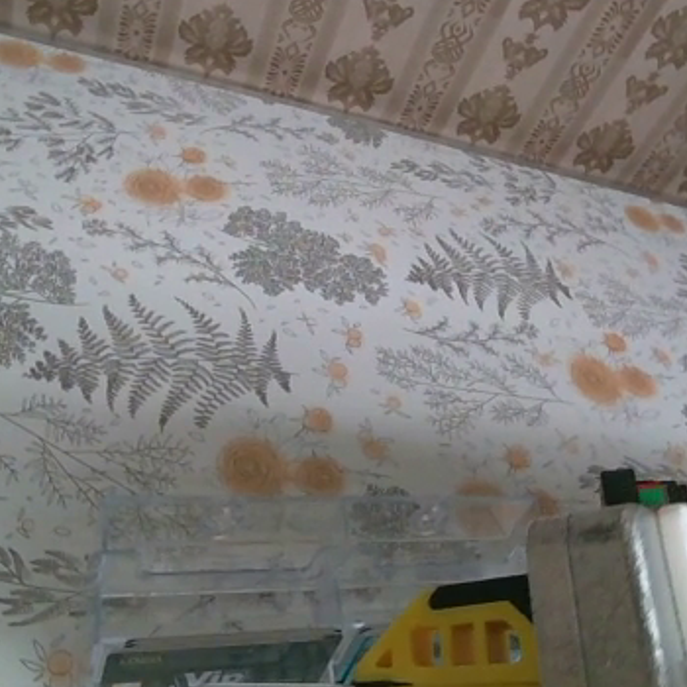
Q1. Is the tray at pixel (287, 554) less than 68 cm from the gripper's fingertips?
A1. yes

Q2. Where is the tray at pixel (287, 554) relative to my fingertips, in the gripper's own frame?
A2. 2.7 cm to the left, 24.3 cm down, 23.1 cm forward

